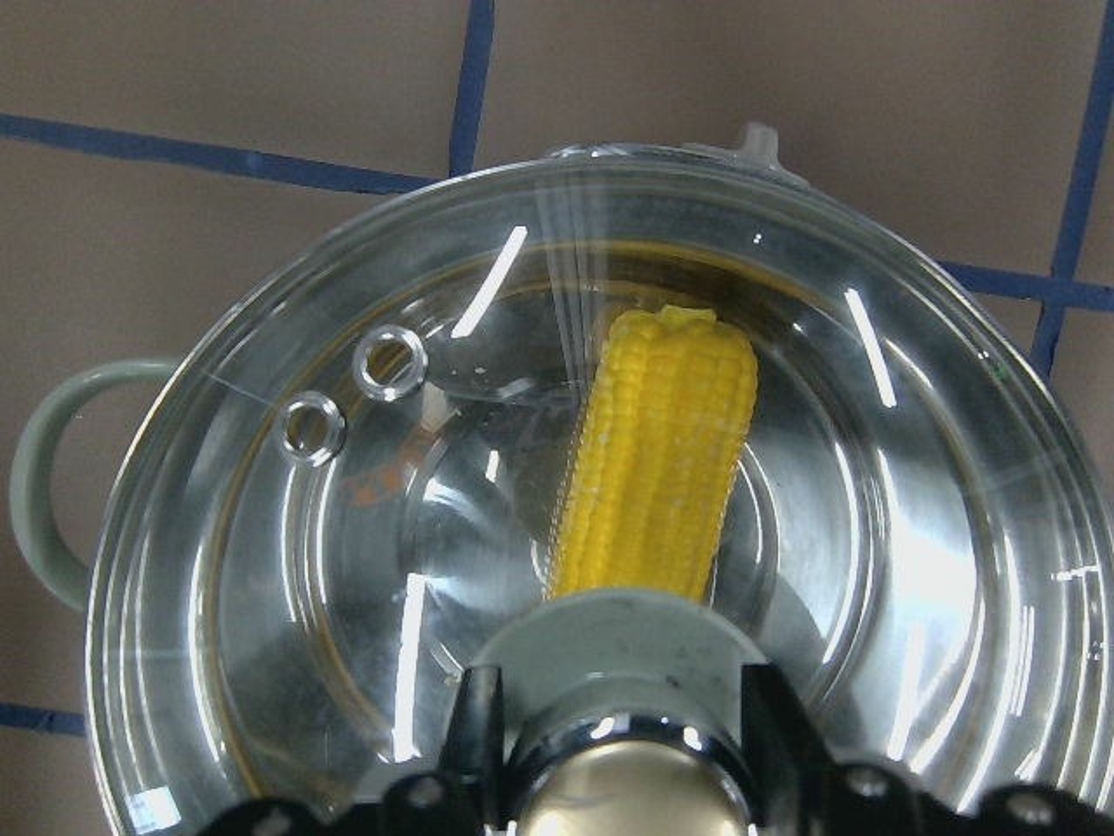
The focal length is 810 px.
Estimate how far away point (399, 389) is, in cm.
24.8
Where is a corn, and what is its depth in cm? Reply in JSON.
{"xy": [671, 404], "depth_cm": 23.0}
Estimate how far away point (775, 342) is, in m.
0.245
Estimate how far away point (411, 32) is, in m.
0.307
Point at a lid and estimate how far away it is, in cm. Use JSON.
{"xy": [338, 488], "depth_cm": 26.4}
